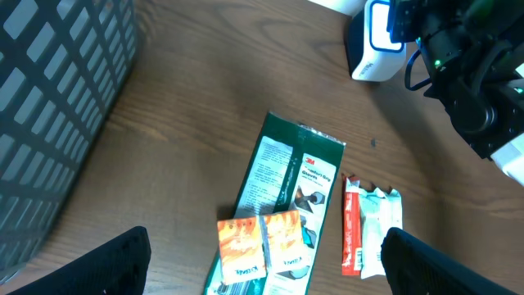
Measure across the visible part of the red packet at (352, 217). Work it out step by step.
True size ≈ 14.7 cm
Endpoints: (352, 177), (352, 274)
Size in the image = 274 − 177 = 97 px
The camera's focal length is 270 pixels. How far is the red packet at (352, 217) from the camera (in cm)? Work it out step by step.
Depth = focal length × true size ÷ size in the image = 270 × 14.7 ÷ 97 = 40.9 cm
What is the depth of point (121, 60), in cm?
33.3
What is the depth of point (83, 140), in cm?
30.8
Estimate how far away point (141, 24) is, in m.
0.423
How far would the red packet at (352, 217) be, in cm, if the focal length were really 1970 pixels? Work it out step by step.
Depth = focal length × true size ÷ size in the image = 1970 × 14.7 ÷ 97 = 298.5 cm
